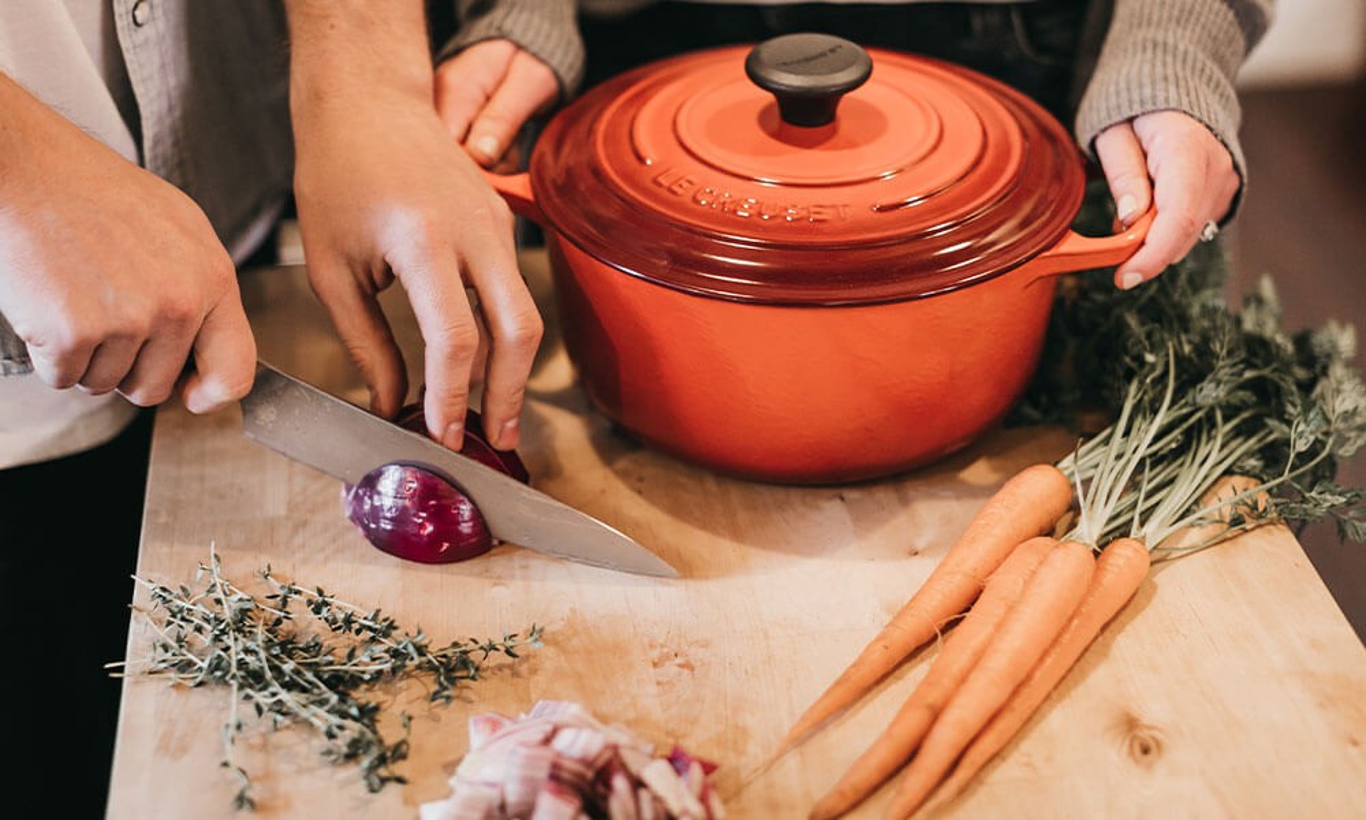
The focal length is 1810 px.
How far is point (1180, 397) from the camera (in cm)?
84.8
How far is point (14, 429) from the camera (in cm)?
81.0
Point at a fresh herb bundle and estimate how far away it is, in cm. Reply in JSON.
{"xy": [303, 662], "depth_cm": 73.4}
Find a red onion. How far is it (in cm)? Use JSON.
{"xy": [426, 500], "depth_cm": 77.2}
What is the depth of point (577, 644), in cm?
76.0
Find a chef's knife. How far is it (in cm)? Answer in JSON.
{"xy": [385, 440], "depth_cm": 77.0}
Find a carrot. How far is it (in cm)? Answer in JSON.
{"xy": [945, 588], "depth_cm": 76.7}
